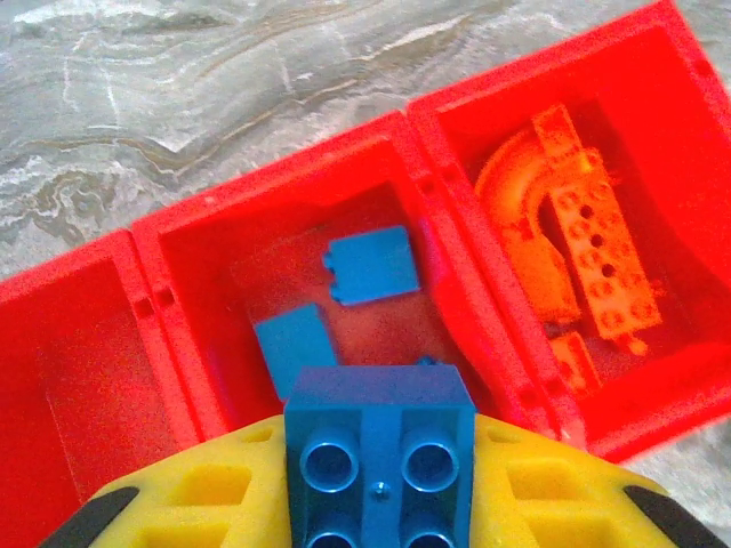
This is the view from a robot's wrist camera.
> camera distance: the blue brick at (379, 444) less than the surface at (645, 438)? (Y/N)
Y
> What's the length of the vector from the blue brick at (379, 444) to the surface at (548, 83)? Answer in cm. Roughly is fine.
18
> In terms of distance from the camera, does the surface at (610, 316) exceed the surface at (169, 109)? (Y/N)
N
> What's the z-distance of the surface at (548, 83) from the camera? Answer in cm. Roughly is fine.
19
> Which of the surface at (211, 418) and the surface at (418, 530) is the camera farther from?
surface at (211, 418)
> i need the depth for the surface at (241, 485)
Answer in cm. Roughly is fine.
7
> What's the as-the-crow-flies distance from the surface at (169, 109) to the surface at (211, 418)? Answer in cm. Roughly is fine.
20
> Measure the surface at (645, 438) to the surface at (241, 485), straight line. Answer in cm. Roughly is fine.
19
